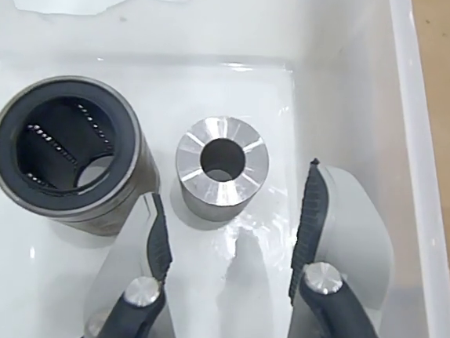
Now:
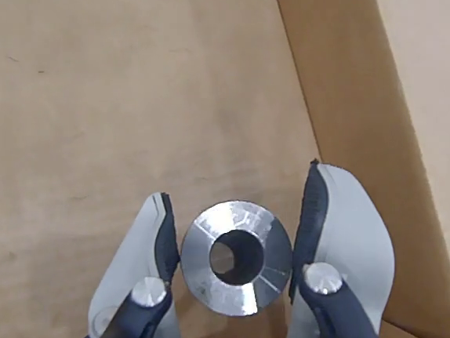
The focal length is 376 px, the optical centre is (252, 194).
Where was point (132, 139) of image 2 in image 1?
out of view
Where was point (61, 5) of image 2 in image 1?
out of view
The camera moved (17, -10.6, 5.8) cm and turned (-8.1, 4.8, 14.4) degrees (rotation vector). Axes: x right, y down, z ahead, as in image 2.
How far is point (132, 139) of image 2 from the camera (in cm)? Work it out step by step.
Match in image 1: out of view, so can't triangulate
Estimated depth ≈ 17.4 cm
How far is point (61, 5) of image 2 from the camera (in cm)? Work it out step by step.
Match in image 1: out of view, so can't triangulate
Estimated depth ≈ 17.4 cm
